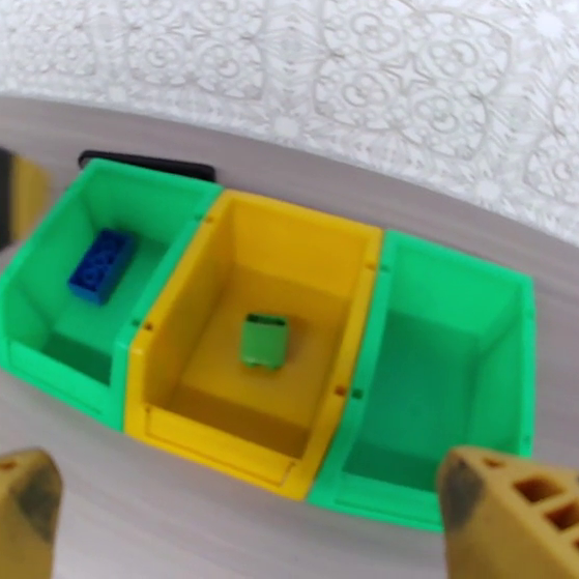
1. Q: lateral offset of the green lego from the end effector's fingertips. I need it in cm. Answer in a sentence.
The lateral shift required before the jaws line up with the green lego is 0.7 cm right.
